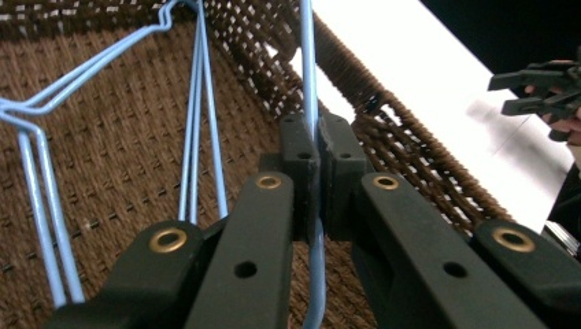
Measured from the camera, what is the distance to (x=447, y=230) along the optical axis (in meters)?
0.061

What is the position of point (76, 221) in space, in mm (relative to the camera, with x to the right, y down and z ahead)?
(-137, 36, 188)

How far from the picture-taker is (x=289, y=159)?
85 millimetres

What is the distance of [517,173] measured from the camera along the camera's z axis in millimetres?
439

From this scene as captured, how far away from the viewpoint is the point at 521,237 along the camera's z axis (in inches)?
2.42

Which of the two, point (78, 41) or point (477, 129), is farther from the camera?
point (477, 129)

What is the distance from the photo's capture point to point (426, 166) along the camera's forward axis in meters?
0.201

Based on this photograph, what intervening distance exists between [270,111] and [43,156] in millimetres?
180

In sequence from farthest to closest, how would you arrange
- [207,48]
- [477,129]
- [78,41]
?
[477,129] → [207,48] → [78,41]

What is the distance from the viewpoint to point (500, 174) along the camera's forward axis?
420mm

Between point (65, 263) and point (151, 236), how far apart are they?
0.150 m

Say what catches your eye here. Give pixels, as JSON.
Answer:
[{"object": "clamped hanger", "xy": [310, 82]}]

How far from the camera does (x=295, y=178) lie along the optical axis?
86mm

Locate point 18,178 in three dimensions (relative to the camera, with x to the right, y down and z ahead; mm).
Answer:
(-172, 9, 187)

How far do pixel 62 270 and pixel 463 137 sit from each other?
477 millimetres

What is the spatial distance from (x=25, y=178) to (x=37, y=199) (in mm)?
19

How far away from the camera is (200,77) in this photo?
0.918 feet

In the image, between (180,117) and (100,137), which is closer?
(100,137)
